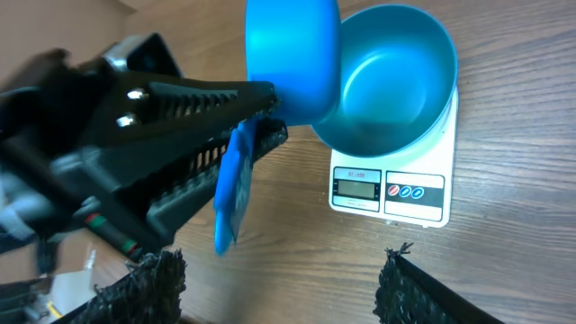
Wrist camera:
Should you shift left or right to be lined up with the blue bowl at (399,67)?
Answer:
right
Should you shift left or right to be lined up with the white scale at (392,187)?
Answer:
right
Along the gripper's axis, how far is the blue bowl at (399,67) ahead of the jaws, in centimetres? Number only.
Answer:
30.4
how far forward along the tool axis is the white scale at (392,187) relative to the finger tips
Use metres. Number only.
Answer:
0.251
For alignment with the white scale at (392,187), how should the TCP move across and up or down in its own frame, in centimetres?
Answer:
right by 13.4, then down by 11.3
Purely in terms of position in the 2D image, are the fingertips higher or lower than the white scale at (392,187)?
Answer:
lower
